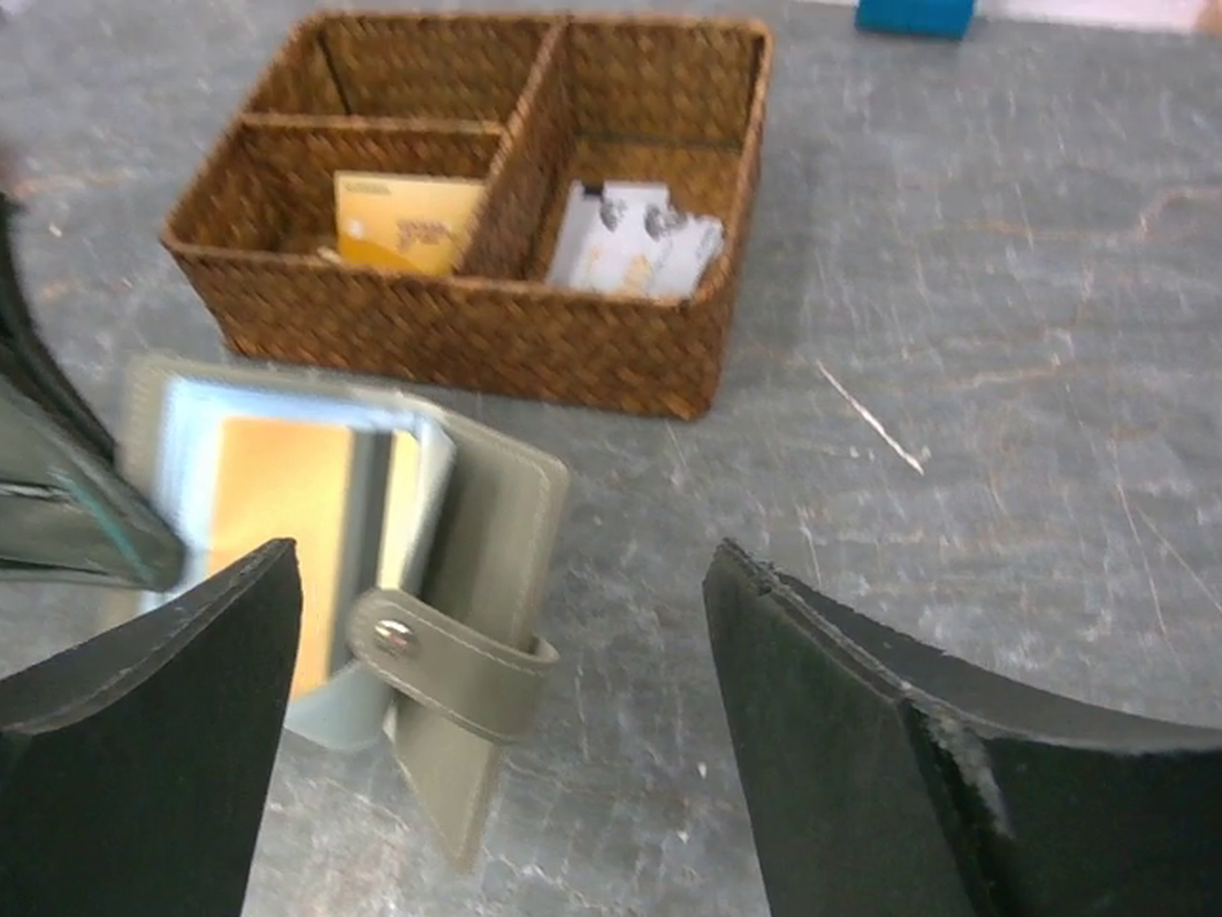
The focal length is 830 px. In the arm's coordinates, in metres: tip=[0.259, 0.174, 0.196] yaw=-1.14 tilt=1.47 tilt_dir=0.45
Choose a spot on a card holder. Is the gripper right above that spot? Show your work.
Card holder: pixel (440, 682)
Where the gripper would land: (536, 647)
Gap right in the image: about -0.022 m
Gap up in the image: about -0.007 m
Image right, in the arm's axes = (cos(yaw), sin(yaw)) = (cos(-1.14), sin(-1.14)) = (0.418, -0.909)
Image up, in the arm's axes = (-sin(yaw), cos(yaw)) = (0.909, 0.418)
Move = gap right * image right + gap up * image up = -0.022 * (0.418, -0.909) + (-0.007) * (0.909, 0.418) = (-0.016, 0.017) m
Goal = tip + move = (0.259, 0.174) + (-0.016, 0.017) = (0.243, 0.191) m
Length of the move = sqrt((-0.016)^2 + 0.017^2) = 0.023 m
Lined up (within 0.02 m)? 0.023 >= 0.02, so no
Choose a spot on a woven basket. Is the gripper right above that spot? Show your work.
Woven basket: pixel (541, 104)
Where the gripper would land: (536, 647)
Gap right in the image: about -0.001 m
Gap up in the image: about 0.305 m
Image right, in the arm's axes = (cos(yaw), sin(yaw)) = (cos(-1.14), sin(-1.14)) = (0.418, -0.909)
Image up, in the arm's axes = (-sin(yaw), cos(yaw)) = (0.909, 0.418)
Move = gap right * image right + gap up * image up = -0.001 * (0.418, -0.909) + 0.305 * (0.909, 0.418) = (0.277, 0.128) m
Goal = tip + move = (0.259, 0.174) + (0.277, 0.128) = (0.536, 0.302) m
Length of the move = sqrt(0.277^2 + 0.128^2) = 0.305 m
Lined up (within 0.02 m)? 0.305 >= 0.02, so no
